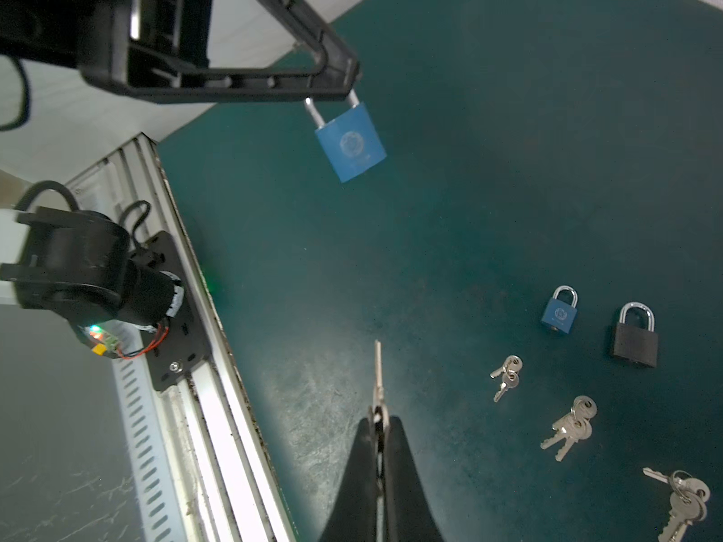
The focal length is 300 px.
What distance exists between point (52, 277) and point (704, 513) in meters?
0.529

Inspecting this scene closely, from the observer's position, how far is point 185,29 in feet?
0.351

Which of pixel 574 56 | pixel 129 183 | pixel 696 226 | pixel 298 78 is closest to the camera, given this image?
pixel 298 78

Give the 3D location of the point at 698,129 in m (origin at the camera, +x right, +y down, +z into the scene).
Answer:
(0.368, -0.145, 0.303)

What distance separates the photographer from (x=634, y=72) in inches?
13.61

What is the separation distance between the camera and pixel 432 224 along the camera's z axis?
348 millimetres

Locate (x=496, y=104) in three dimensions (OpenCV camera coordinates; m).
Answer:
(0.178, -0.205, 0.382)

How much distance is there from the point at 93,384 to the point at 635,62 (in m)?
0.759

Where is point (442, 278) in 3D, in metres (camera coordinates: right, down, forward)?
(0.089, 0.007, 0.324)

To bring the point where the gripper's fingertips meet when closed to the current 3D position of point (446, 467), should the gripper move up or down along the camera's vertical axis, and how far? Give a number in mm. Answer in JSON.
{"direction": "down", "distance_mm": 113}

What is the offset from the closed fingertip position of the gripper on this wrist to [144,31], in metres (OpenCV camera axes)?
(-0.073, -0.118, 0.003)

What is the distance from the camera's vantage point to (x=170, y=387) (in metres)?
0.362

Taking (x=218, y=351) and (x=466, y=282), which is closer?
(x=466, y=282)

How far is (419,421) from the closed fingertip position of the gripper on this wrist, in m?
0.213

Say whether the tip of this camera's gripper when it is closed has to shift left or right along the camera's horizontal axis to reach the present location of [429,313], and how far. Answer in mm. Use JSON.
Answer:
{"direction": "right", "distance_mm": 68}

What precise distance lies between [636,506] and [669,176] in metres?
0.295

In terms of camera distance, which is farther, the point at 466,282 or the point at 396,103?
the point at 396,103

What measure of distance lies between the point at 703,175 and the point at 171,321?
60.5 centimetres

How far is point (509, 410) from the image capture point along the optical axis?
268 mm

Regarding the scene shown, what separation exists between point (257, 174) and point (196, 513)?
0.374 metres

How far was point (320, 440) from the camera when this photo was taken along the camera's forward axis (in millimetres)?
303

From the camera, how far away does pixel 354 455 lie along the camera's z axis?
0.077 meters

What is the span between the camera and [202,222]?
44.3 cm

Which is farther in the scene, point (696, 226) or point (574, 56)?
point (574, 56)

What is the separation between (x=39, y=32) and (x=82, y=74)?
0.45 inches

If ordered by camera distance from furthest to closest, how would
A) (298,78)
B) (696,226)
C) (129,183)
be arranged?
1. (129,183)
2. (696,226)
3. (298,78)

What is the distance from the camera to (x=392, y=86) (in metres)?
0.440
